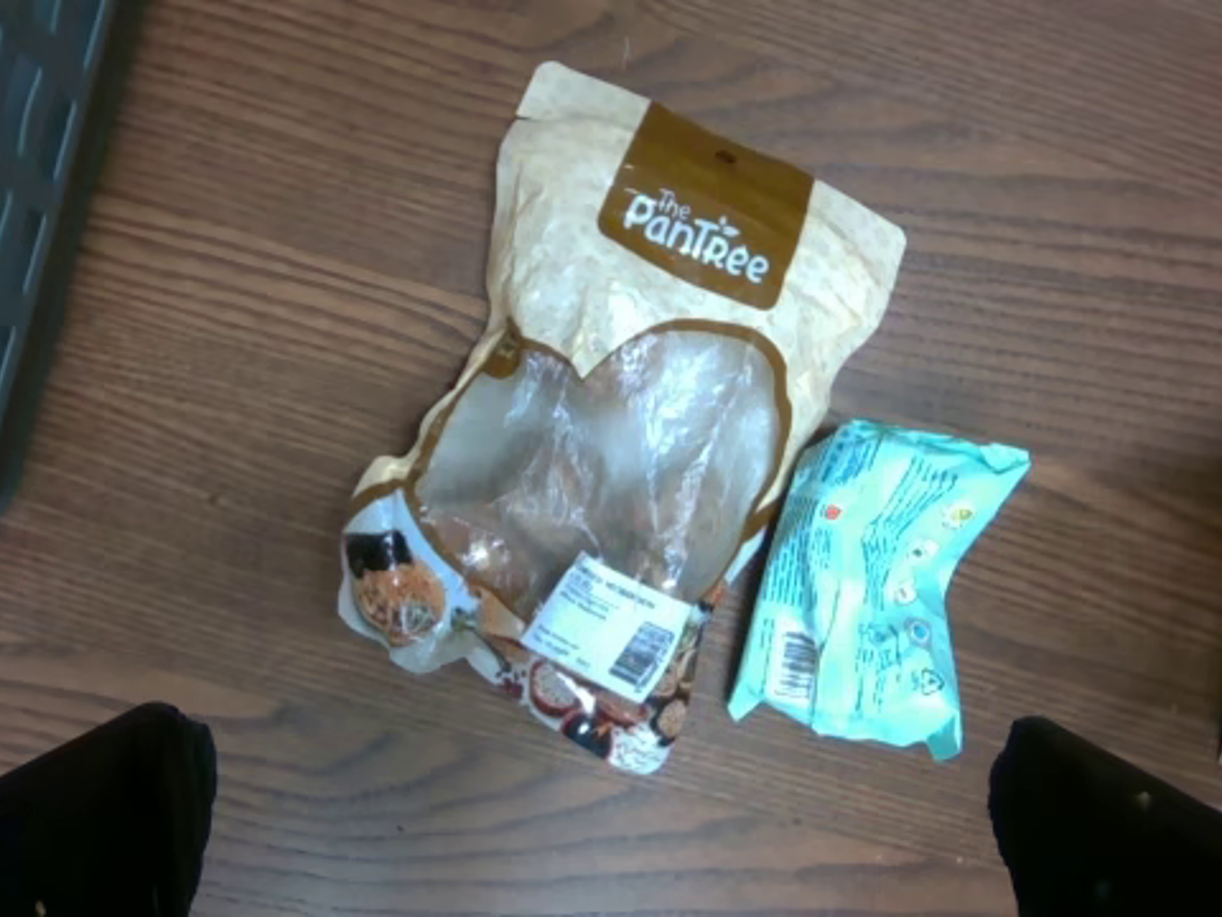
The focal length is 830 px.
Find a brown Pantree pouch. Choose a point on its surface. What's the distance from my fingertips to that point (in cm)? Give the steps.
Where the fingertips would meet: at (587, 753), depth: about 9.5 cm
Brown Pantree pouch: at (551, 536), depth: about 27.6 cm
Ahead = object depth - fingertip depth = 27.6 - 9.5 = 18.1 cm
Right of the fingertips: about -1.4 cm
Down from the fingertips: about -0.9 cm
Total distance = sqrt(ahead^2 + right^2 + down^2) = sqrt(18.1^2 + (-1.4)^2 + (-0.9)^2) = 18.2 cm
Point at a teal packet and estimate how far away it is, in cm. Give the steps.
Position in the image: (902, 492)
Edges: (842, 736), (914, 431)
Span in the image = sqrt((914 - 842)^2 + (736 - 431)^2) = 313 px
True span: about 11.2 cm
Distance = focal length * true span / span in the image = 830 * 11.2 / 313 = 29.7 cm
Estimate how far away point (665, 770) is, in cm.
31.2
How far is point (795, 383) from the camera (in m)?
0.298
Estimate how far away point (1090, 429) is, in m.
0.329
